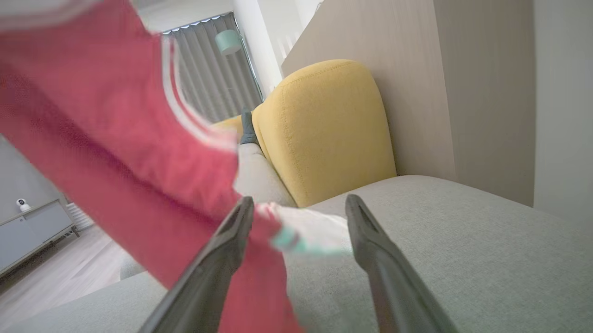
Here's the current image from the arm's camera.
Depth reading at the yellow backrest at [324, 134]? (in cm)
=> 59.6
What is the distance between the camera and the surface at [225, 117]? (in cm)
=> 360.9
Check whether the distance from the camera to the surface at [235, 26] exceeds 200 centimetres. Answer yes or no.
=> yes
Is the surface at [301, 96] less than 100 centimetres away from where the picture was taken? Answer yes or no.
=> yes
